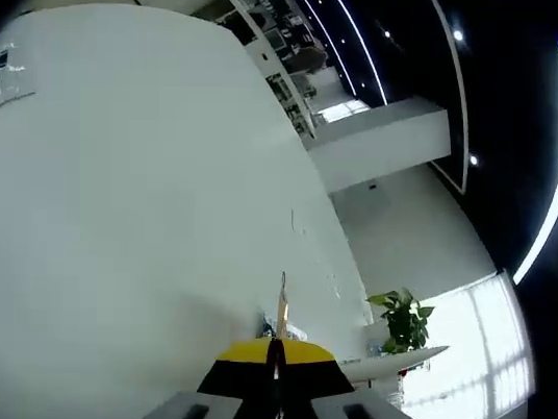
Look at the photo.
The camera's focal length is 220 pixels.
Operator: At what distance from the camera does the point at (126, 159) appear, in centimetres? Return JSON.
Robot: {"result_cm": 11}
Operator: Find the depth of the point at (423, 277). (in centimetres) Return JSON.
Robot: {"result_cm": 213}
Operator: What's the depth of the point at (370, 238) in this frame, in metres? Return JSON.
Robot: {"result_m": 2.83}
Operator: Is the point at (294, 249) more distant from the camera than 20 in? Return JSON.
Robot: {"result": false}
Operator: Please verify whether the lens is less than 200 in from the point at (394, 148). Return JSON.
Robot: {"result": true}
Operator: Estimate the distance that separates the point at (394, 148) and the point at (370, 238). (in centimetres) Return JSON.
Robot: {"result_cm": 125}
